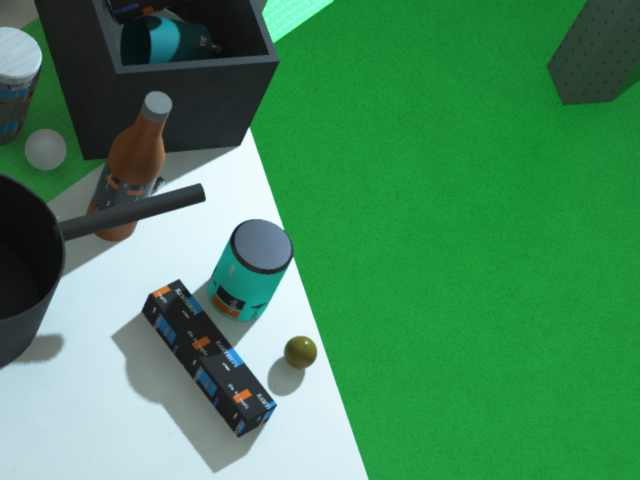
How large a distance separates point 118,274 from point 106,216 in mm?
133

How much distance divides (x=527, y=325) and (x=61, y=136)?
136.5 cm

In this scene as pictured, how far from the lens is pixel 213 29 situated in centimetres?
274.9

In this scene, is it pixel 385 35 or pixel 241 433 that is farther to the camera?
pixel 385 35

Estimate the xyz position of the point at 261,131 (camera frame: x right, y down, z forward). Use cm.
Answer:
(-10.0, -18.5, 384.5)

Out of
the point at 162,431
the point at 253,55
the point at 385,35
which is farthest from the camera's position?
the point at 385,35

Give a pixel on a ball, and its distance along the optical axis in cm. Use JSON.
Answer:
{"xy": [45, 149], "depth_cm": 259.1}

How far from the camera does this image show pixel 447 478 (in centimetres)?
357.1

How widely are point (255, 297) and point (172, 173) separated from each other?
0.221 meters

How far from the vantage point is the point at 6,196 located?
2.489 metres

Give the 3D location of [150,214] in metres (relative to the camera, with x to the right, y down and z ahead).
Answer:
(-0.186, -0.028, 2.483)

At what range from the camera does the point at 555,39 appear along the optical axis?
4173 mm

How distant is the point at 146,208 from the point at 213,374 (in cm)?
19.8

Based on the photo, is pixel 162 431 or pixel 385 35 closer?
pixel 162 431

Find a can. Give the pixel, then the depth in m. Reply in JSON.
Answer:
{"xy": [250, 269], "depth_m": 2.508}

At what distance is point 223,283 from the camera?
2553 mm

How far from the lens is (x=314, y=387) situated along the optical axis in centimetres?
257.6

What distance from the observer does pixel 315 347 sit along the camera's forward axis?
8.418 feet

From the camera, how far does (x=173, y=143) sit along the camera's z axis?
2.682 m
